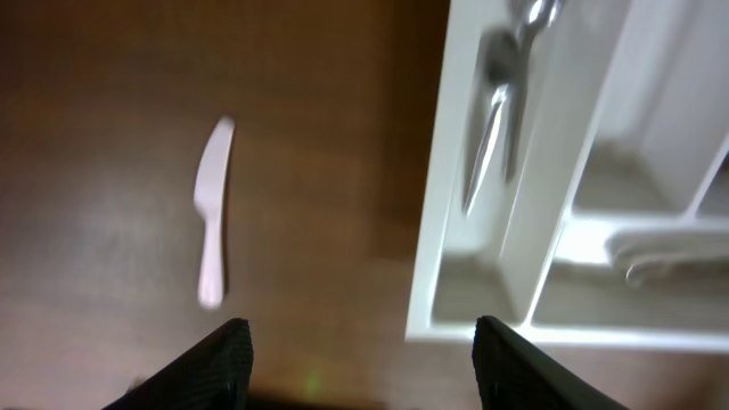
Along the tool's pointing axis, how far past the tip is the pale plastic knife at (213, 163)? Approximately 0.191 m.
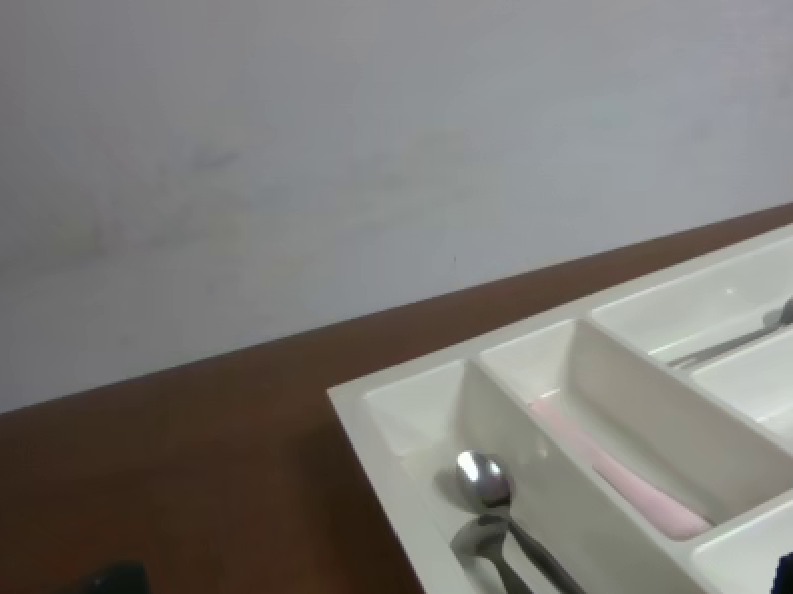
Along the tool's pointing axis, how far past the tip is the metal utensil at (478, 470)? Approximately 0.229 m.
